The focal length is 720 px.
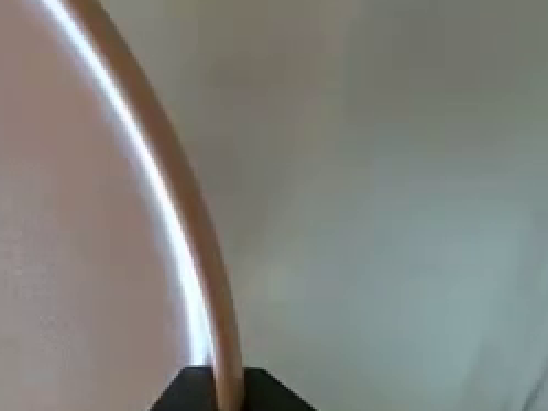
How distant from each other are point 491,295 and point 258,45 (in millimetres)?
75

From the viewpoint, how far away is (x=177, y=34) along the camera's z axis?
0.530 feet

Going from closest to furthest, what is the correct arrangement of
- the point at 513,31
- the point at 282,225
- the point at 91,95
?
the point at 91,95
the point at 513,31
the point at 282,225

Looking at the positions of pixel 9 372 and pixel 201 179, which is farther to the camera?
pixel 201 179

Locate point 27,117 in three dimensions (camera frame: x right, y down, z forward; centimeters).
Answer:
(-3.6, -1.3, 10.2)

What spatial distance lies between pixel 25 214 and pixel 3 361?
0.029m

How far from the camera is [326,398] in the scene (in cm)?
18.3

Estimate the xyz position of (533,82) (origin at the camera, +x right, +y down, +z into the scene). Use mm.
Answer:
(49, -23, 148)

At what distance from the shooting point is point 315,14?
15.3 cm

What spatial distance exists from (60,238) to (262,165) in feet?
0.222

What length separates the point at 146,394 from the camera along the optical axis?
112 mm

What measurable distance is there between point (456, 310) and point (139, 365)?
0.084m

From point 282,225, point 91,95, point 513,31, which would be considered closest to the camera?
point 91,95

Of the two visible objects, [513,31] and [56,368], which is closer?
[56,368]

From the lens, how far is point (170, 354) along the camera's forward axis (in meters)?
0.107

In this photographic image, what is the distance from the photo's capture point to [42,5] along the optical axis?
0.310 feet

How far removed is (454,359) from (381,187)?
0.146 feet

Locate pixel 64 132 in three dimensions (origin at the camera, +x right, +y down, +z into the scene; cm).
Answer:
(-3.0, -1.1, 10.1)

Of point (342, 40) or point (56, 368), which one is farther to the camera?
point (342, 40)

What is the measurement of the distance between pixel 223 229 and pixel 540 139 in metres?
0.071

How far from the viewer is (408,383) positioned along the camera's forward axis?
0.176 metres

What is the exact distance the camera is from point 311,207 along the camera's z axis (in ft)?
0.548

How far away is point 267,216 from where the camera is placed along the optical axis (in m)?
0.170
